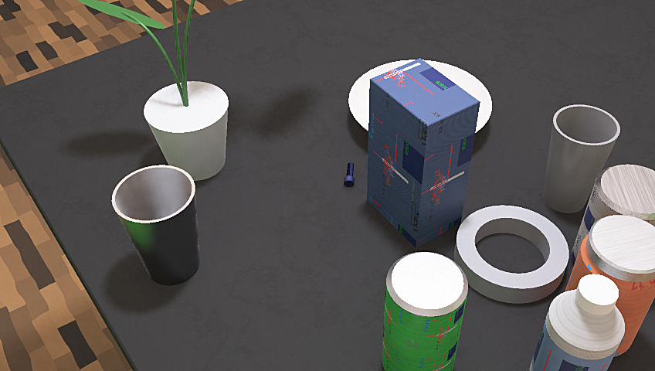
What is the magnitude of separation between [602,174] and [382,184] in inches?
8.73

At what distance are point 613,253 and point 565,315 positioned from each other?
0.219 ft

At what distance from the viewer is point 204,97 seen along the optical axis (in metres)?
0.80

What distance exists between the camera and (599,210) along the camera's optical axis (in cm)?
64.9

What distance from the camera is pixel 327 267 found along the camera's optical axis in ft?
2.39

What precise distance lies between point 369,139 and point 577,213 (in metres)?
0.25

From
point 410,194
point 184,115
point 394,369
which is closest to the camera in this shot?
point 394,369

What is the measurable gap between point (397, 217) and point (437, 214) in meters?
0.05

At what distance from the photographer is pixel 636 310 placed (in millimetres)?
586

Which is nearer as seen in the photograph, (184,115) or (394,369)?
(394,369)

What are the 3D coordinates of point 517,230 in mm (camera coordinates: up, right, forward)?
(-49, 206, 749)

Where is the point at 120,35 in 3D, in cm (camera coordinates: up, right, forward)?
(56.9, -79.0, 263.6)

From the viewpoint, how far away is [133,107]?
3.067ft

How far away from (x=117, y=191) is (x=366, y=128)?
31.1cm

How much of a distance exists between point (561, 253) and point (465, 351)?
0.15 m

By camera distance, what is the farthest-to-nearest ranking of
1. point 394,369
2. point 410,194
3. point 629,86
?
point 629,86
point 410,194
point 394,369

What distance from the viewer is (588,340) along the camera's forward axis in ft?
1.78

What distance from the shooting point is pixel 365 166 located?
83.9 cm

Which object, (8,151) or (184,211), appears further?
(8,151)

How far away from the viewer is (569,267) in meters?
0.72

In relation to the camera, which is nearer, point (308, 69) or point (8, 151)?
point (8, 151)

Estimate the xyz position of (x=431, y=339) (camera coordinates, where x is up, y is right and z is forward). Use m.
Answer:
(-0.125, 0.084, 0.560)

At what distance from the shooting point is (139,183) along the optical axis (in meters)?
0.69
